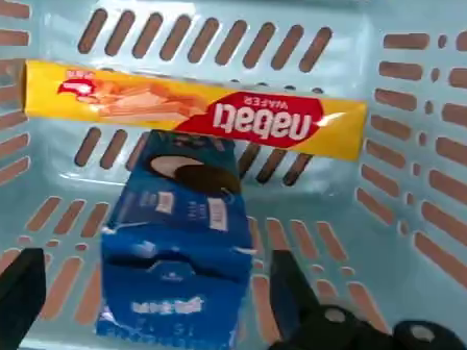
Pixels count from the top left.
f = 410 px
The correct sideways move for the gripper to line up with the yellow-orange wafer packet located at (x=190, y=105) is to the right.
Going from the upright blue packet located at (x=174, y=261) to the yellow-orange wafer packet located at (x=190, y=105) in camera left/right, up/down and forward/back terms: 0.008 metres right, 0.066 metres up and 0.063 metres forward.
